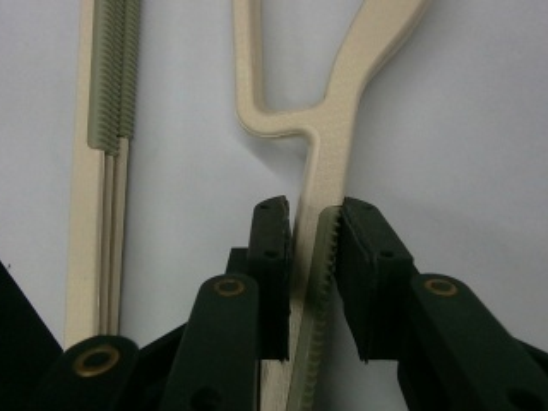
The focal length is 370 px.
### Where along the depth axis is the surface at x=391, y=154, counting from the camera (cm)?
about 11.4 cm

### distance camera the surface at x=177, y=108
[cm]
about 13.6 cm

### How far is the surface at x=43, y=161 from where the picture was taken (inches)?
about 5.9 in

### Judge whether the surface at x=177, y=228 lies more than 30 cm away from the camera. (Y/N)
N

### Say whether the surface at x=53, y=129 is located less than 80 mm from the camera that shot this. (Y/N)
N

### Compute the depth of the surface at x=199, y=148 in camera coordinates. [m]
about 0.131 m

